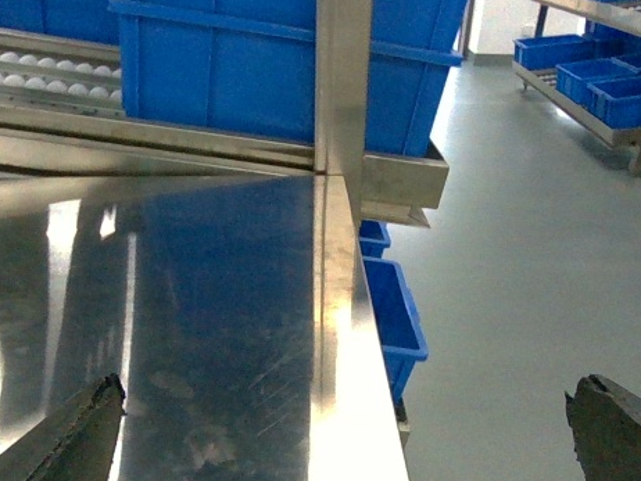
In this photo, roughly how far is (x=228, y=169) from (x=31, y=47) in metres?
0.671

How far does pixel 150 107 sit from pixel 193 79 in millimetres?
78

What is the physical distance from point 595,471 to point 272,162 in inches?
28.70

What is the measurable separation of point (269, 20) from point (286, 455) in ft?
1.952

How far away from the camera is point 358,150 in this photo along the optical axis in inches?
28.97

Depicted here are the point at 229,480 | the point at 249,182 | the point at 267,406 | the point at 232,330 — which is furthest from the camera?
the point at 249,182

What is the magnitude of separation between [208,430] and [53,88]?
32.03 inches

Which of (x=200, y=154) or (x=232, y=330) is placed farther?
(x=200, y=154)

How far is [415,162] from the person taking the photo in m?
0.811

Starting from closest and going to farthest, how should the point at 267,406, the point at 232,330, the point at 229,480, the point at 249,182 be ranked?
the point at 229,480
the point at 267,406
the point at 232,330
the point at 249,182

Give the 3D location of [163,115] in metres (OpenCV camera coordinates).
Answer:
(-0.231, -0.183, 0.809)

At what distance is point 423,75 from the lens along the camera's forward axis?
781 mm

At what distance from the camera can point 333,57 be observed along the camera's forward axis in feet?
2.226

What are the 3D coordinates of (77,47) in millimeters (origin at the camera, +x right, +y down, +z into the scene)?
(-510, -404, 1151)

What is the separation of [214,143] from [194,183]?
8.8cm

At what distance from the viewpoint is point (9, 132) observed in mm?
739

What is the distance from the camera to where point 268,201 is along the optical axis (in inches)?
26.79

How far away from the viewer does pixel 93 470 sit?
0.287 feet

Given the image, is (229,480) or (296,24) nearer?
(229,480)

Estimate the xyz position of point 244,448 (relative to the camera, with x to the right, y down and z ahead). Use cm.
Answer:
(-4.8, 13.1, 34.1)

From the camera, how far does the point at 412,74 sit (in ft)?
2.558

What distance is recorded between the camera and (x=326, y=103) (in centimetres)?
70.5

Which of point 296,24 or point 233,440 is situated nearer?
point 233,440
